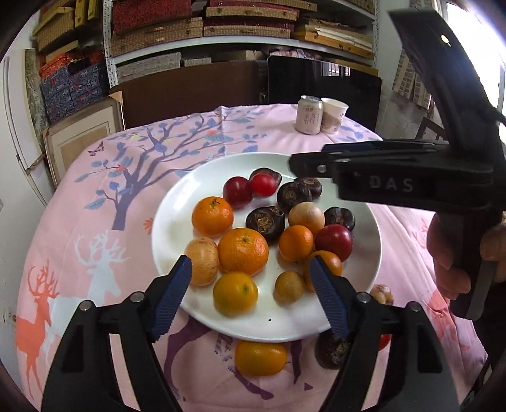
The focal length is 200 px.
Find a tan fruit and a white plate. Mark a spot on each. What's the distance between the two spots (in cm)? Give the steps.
Tan fruit: at (202, 251), depth ≈ 15.9 cm
White plate: at (271, 322), depth ≈ 14.4 cm
Offset in the image plane ≈ 8.4 cm
Depth offset = 15.9 − 14.4 = 1.5 cm
Straight-line distance = √(offset in the image plane² + depth offset²) = √(8.4² + 1.5²) = 8.5 cm
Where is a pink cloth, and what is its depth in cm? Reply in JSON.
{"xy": [92, 239], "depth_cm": 20.3}
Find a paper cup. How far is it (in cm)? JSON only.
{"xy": [334, 109], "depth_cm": 39.9}
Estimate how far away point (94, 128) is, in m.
0.79
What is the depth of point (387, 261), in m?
0.20
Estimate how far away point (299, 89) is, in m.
0.99
